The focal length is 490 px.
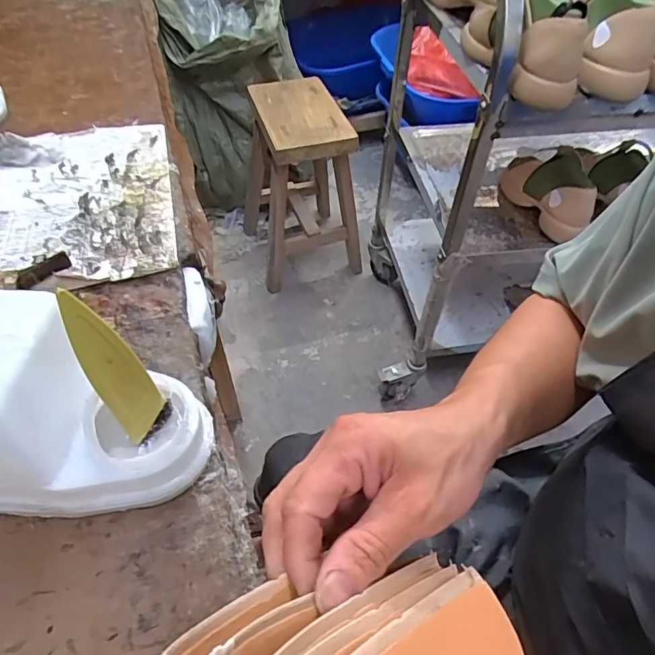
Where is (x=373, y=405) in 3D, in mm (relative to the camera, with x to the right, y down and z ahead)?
(114, 193, 1226)

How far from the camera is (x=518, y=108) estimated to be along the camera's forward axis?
0.674 m

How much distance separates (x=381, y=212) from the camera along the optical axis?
1333 millimetres

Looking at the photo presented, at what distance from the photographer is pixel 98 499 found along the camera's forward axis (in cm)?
33.1

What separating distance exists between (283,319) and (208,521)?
3.373 ft

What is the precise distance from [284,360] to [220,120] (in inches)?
28.18

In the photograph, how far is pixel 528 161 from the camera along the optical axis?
37.67 inches

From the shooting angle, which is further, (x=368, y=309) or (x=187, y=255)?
(x=368, y=309)

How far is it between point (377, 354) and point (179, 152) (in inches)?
28.95

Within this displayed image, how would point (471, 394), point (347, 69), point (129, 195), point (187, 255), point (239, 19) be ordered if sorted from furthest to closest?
point (347, 69) > point (239, 19) > point (129, 195) > point (187, 255) > point (471, 394)

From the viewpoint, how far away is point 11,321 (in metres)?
0.296

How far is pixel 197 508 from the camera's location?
1.129 feet

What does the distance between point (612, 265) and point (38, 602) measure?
0.410 metres

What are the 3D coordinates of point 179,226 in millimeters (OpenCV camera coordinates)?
(-159, -109, 531)

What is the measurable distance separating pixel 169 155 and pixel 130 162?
0.157 feet

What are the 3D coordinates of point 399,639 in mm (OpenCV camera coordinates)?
(29, 124, 197)

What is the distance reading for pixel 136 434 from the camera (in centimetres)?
34.2

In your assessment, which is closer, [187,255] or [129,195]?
[187,255]

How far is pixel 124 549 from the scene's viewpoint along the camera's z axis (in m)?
0.326

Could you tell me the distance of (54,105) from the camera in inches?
27.20

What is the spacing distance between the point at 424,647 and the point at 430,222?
1.255 metres

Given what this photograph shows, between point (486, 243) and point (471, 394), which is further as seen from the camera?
point (486, 243)

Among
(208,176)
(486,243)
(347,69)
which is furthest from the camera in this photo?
(347,69)
